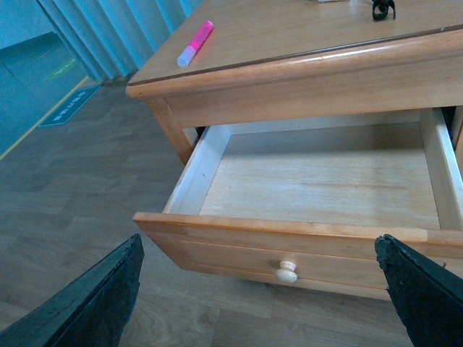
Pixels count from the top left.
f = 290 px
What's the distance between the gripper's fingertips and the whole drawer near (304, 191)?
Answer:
Approx. 36.3 cm
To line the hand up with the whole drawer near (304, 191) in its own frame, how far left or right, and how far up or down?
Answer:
Right by 10.4 cm and down by 17.5 cm
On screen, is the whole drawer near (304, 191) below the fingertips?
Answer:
No
